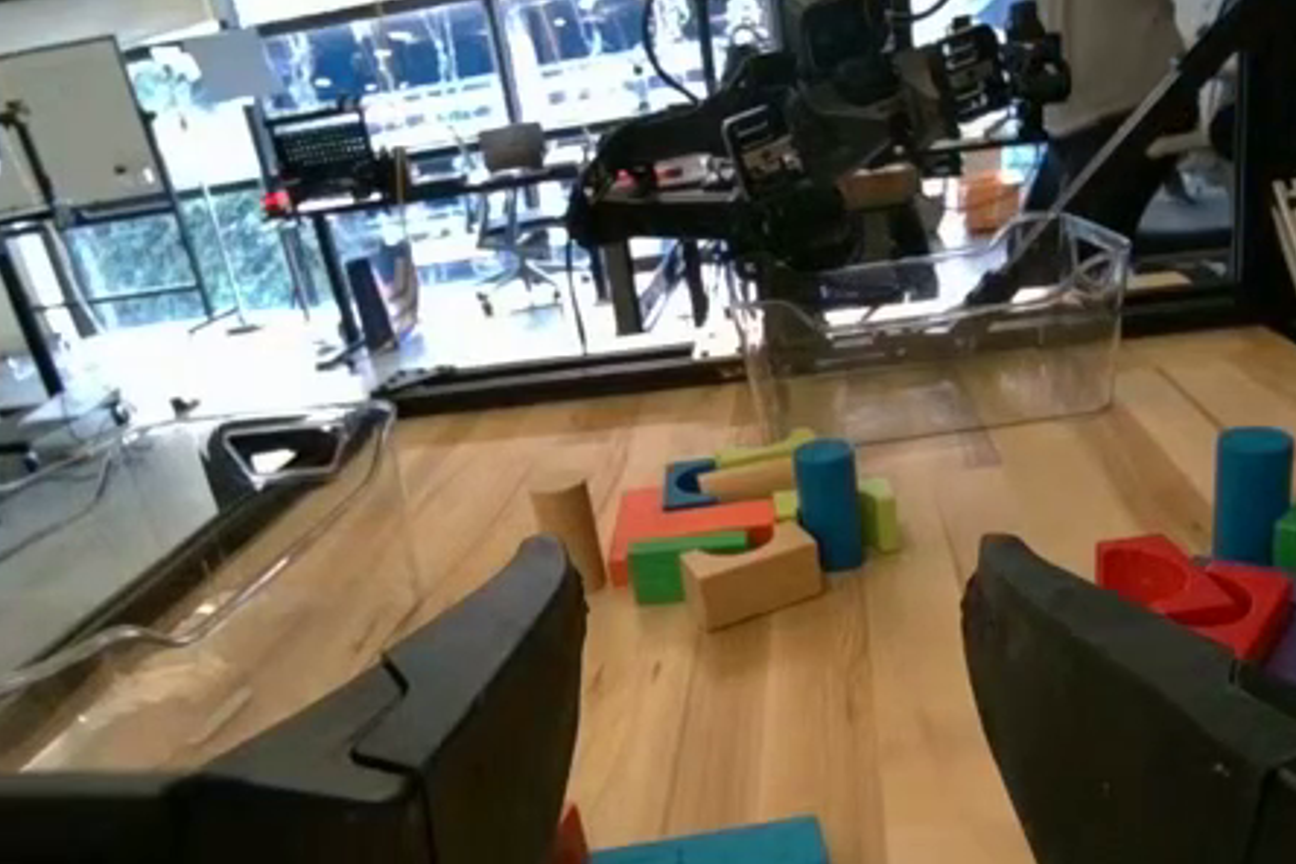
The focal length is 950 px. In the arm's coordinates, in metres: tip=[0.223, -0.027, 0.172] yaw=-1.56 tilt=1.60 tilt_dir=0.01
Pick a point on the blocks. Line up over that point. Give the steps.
Blocks: at (734, 532)
Going straight down, the gripper lands: below the image
Gap right in the image ≈ -0.008 m
Gap up in the image ≈ 0.302 m
Image right, in the arm's axes = (cos(yaw), sin(yaw)) = (cos(-1.56), sin(-1.56)) = (0.011, -1.000)
Image up, in the arm's axes = (-sin(yaw), cos(yaw)) = (1.000, 0.011)
Move = gap right × image right + gap up × image up = -0.008 × (0.011, -1.000) + 0.302 × (1.000, 0.011) = (0.302, 0.011) m
New position = tip + move = (0.223, -0.027) + (0.302, 0.011) = (0.525, -0.016) m
Length of the move = √(0.302² + 0.011²) = 0.302 m
Lined up before the move (within 0.02 m)? 0.302 ≥ 0.02, so no
